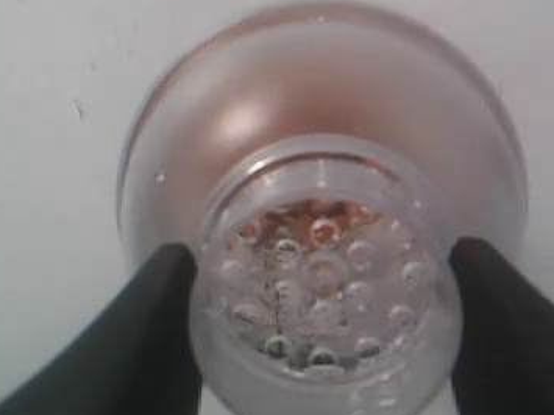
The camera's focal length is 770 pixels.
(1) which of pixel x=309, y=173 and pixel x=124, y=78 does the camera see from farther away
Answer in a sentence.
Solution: The farther one is pixel x=124, y=78.
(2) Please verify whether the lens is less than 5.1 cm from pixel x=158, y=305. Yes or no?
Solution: no
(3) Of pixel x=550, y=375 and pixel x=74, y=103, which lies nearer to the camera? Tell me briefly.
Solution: Looks like pixel x=550, y=375.
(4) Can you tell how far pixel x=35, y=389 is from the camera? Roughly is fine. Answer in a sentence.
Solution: Its depth is about 8 cm.
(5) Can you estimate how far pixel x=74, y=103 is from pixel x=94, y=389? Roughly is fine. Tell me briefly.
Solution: Estimated: 25 cm.
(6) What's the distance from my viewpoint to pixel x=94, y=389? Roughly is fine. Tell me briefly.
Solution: About 8 cm.
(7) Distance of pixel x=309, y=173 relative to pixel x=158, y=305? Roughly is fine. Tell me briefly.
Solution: Around 3 cm.
